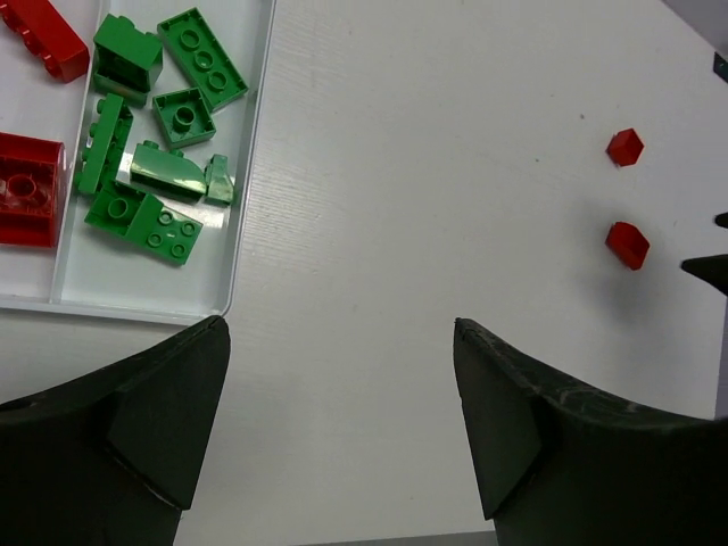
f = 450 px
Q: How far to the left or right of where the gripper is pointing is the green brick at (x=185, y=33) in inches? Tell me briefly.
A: It's 4.6 inches to the left.
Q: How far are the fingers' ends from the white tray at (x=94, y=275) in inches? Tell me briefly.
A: Something like 8.8 inches.
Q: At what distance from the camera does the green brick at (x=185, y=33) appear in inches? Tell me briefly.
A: 12.4 inches.
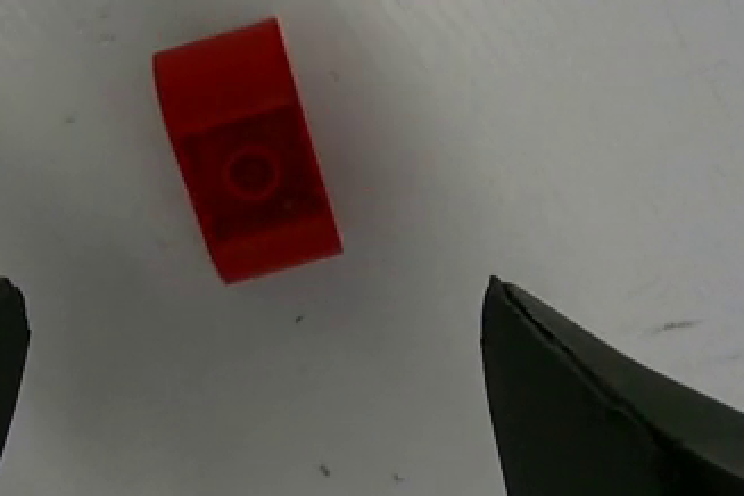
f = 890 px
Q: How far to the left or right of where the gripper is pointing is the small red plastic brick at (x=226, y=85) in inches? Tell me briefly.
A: It's 0.4 inches to the left.
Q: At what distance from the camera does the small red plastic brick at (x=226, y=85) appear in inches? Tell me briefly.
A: 8.3 inches.
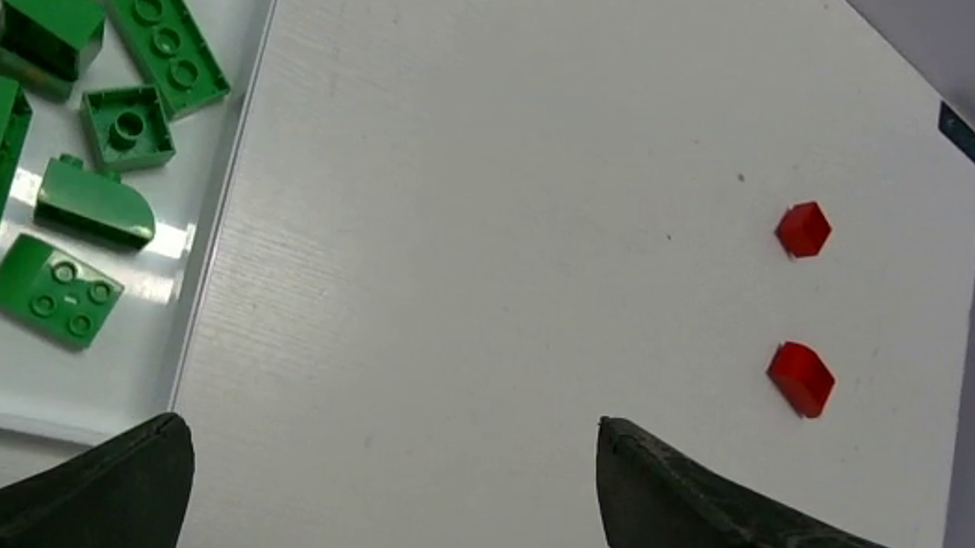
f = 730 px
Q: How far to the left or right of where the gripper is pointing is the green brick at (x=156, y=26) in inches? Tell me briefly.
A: It's 4.6 inches to the left.
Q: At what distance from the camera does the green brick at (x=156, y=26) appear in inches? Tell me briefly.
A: 13.3 inches.
